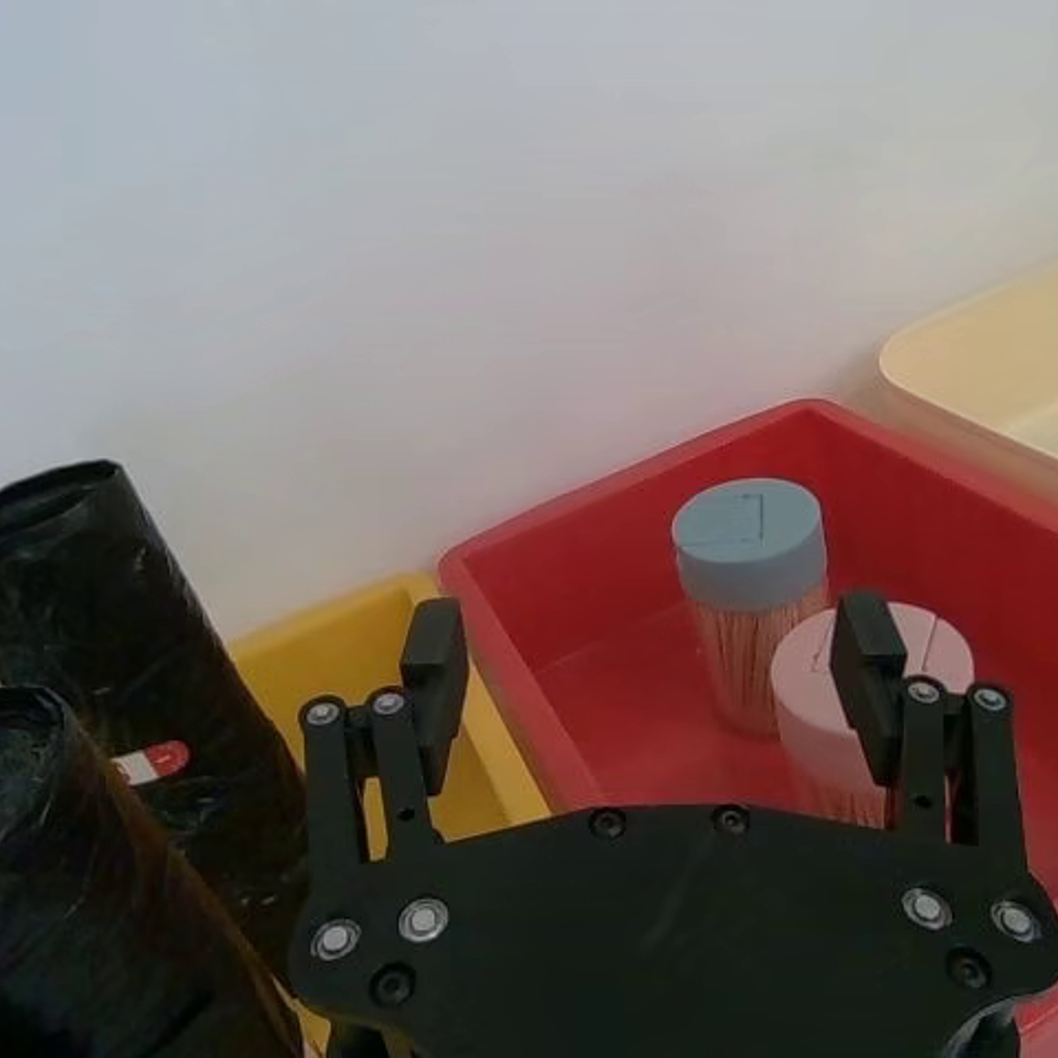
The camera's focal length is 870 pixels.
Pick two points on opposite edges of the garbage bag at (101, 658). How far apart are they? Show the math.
True size ≈ 15.5 cm
Edge pixels: (2, 490), (281, 960)
Size in pixels = sqrt((281 - 2)^2 + (960 - 490)^2) = 547 px
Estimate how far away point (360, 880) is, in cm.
11.1
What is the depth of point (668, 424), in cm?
37.9
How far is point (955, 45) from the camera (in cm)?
38.4
